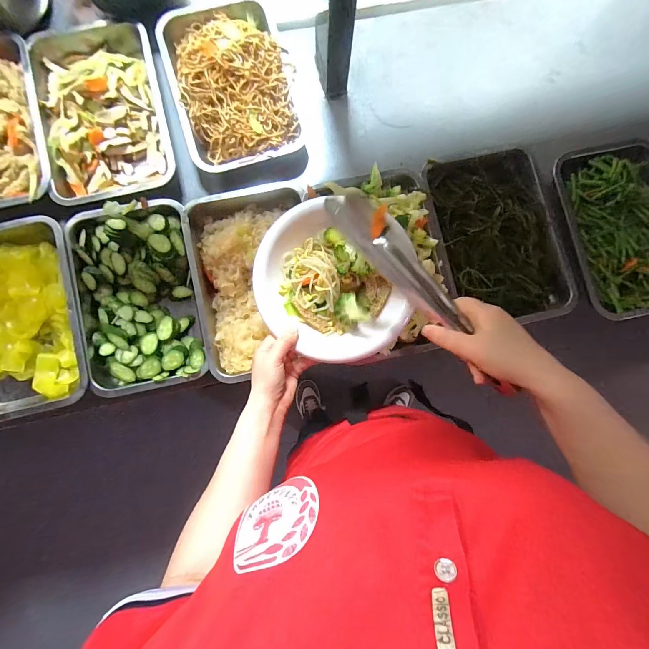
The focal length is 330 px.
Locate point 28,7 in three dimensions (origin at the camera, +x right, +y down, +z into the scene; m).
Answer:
(-0.497, -0.533, 0.560)

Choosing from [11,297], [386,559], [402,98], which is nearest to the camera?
[386,559]

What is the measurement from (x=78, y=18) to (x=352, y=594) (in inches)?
39.01

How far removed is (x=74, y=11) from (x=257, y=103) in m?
0.445

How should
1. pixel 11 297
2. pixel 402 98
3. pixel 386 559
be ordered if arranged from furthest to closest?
pixel 402 98 → pixel 11 297 → pixel 386 559

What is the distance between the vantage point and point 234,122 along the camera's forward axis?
538 millimetres

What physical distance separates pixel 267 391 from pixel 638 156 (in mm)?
758

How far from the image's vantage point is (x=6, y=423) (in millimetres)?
557

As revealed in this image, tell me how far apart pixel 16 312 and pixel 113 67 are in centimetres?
43.1

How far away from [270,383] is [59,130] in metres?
0.550

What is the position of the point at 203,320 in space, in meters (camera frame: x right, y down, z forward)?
(-0.193, -0.006, 0.530)

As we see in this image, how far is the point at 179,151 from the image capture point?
57.0 centimetres

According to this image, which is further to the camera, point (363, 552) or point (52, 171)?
point (52, 171)

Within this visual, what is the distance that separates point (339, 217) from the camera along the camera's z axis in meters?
0.376

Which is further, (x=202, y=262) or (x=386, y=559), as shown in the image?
(x=202, y=262)

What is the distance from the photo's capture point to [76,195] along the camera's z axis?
1.840 feet

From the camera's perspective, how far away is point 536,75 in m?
0.635

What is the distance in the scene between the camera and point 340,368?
1.307 metres

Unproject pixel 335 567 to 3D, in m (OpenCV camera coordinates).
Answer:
(0.006, 0.131, 0.179)

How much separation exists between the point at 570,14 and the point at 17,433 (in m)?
1.275

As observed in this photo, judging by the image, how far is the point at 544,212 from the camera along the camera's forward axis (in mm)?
553

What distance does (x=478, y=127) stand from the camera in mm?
612
